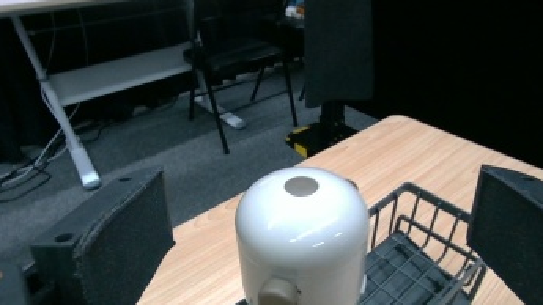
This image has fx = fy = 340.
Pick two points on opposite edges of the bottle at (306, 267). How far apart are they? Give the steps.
True span: about 5.3 cm
Edge pixels: (241, 267), (364, 267)
Span in the image = 364 - 241 = 123 px
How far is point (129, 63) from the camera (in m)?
1.72
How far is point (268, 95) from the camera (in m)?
2.19
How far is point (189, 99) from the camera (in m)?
2.18
